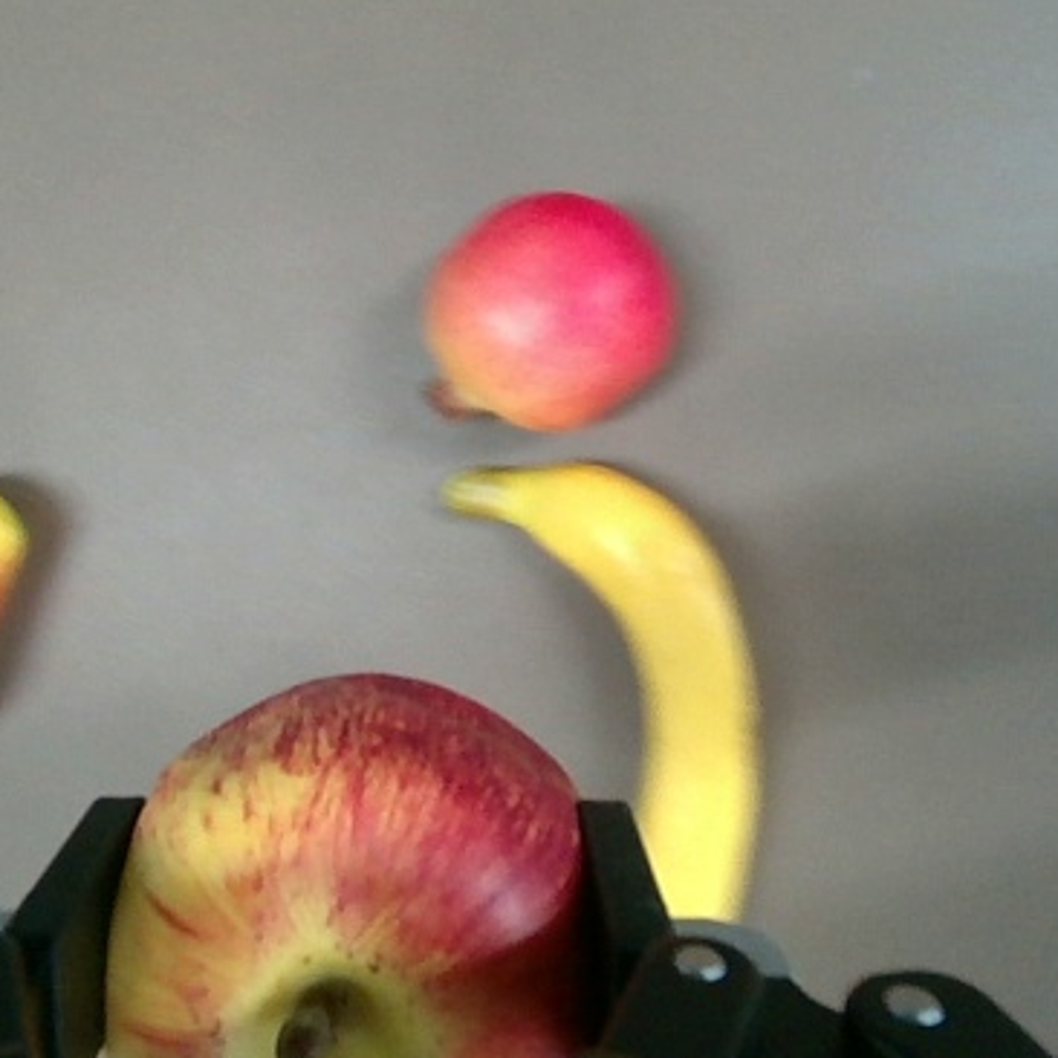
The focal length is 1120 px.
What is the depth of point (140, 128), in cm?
42.4
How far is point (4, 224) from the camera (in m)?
0.433
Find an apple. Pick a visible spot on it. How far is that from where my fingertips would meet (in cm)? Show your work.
Where the fingertips would meet: at (358, 890), depth ~ 16.4 cm
Apple: at (339, 903), depth ~ 13.0 cm
Forward = object depth - fingertip depth = 13.0 - 16.4 = -3.4 cm
Right of the fingertips ~ 0.0 cm
Down from the fingertips ~ -1.1 cm
Straight-line distance = sqrt(forward**2 + right**2 + down**2) = sqrt((-3.4)**2 + 0.0**2 + (-1.1)**2) = 3.6 cm
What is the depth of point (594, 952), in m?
0.133
